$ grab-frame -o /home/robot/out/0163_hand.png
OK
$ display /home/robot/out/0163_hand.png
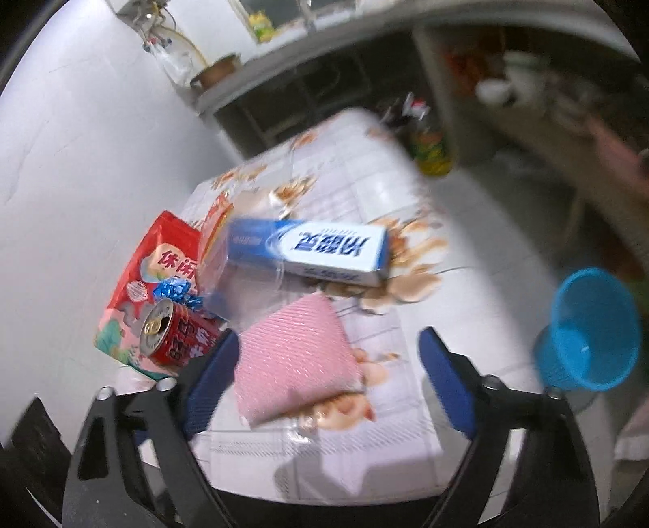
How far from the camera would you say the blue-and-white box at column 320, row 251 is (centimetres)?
21.3
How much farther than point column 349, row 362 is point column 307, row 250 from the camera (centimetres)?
5.4
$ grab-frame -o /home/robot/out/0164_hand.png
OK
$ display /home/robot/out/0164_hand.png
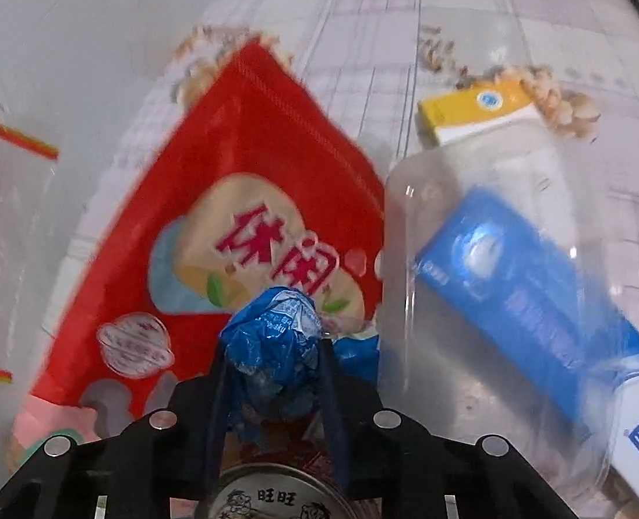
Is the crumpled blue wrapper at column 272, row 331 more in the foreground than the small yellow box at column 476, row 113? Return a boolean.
true
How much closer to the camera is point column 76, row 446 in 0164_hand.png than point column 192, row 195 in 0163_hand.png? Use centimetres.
63.5
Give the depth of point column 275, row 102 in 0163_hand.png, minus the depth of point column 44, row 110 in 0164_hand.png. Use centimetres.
101.9
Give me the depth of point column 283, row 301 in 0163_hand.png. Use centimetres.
25.8
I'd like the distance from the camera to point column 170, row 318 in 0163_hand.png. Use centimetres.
17.1
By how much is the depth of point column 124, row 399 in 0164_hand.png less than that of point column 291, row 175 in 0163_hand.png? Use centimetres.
35.6
